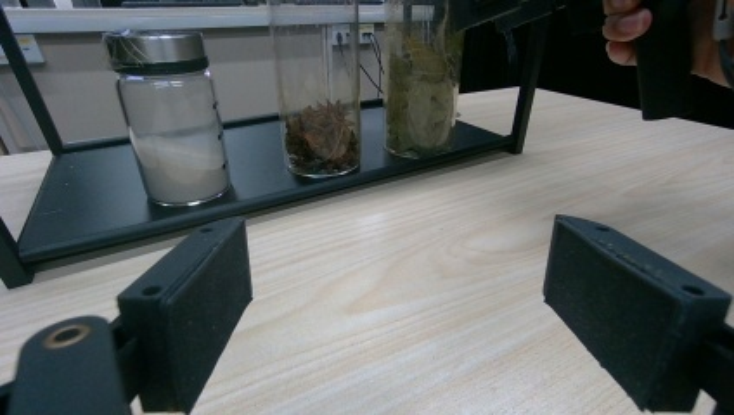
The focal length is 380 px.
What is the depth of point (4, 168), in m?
0.345
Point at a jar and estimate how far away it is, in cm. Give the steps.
Pixel: (160, 63)
Edge pixels: (128, 124), (217, 102)
Size in the image = sqrt((217 - 128)^2 + (124 - 102)^2) = 92 px
Real size ≈ 5.5 cm
Depth = focal length * real size / size in the image = 380 * 5.5 / 92 = 22.7 cm
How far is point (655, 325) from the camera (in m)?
0.065
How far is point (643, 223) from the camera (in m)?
0.252
